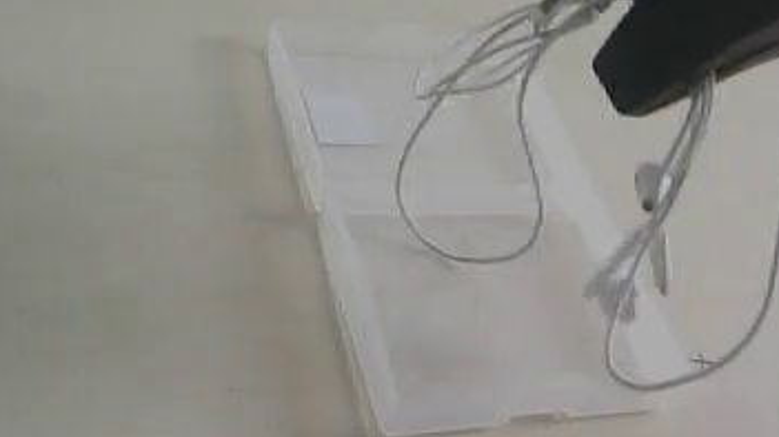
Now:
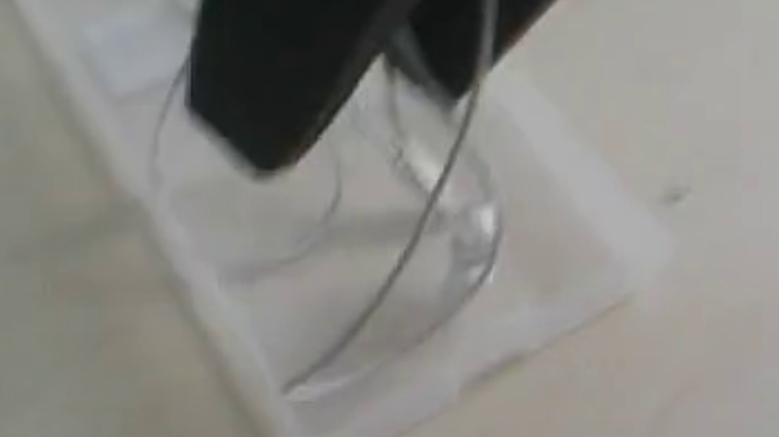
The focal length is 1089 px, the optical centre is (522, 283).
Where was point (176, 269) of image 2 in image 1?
[328, 266]
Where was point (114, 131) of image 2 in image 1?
[314, 163]
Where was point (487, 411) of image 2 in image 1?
out of view
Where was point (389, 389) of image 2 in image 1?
[456, 402]
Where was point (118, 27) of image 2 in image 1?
[338, 99]
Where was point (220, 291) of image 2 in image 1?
[355, 292]
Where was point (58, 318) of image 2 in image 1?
[235, 267]
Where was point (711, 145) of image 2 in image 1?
[744, 332]
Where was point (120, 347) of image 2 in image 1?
[273, 301]
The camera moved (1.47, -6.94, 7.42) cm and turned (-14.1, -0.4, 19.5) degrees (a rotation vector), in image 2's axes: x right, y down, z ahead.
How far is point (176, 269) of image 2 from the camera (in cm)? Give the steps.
Same point in image 1: (328, 266)
Lens distortion: small
Without the rotation = (328, 266) rotated by (14.1, 0.4, -19.5) degrees = (290, 64)
Parallax in y = 64 - 269 = -205 px
Pixels from centre = 64 - 283 = -219 px
Depth = (focal length × move down - pixels from centre × move ahead) / parallax = (1089 × (-6.94) - (-219) × 7.42) / (-205) = (-7557.66 - (-1624.98)) / (-205) = -5932.68 / (-205) = 28.9 cm
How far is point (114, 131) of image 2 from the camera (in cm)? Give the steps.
Same point in image 1: (314, 163)
Lens distortion: small
Without the rotation = (314, 163) rotated by (14.1, 0.4, -19.5) degrees = (235, -34)
Parallax in y = -34 - 131 = -165 px
Pixels from centre = -34 - 283 = -317 px
Depth = (focal length × move down - pixels from centre × move ahead) / parallax = (1089 × (-6.94) - (-317) × 7.42) / (-165) = (-7557.66 - (-2352.14)) / (-165) = -5205.52 / (-165) = 31.5 cm
